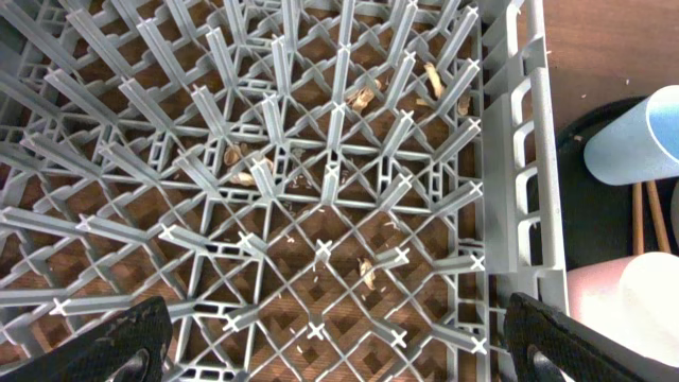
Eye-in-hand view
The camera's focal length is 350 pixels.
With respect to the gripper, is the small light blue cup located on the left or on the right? Right
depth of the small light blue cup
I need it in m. Approximately 0.30m
